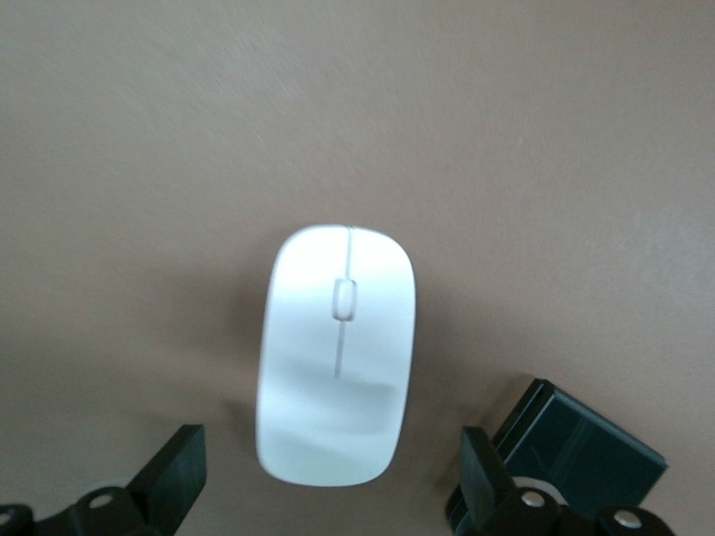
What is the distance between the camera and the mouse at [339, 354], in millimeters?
About 175 millimeters from the camera.
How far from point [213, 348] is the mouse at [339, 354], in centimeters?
My estimate is 5.5 centimeters.
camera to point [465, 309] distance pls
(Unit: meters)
It's about 0.193 meters away.
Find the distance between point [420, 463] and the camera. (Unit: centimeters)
About 20.5 centimeters.
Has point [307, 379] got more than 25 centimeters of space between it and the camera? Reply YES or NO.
NO
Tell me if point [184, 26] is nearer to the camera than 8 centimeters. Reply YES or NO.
NO
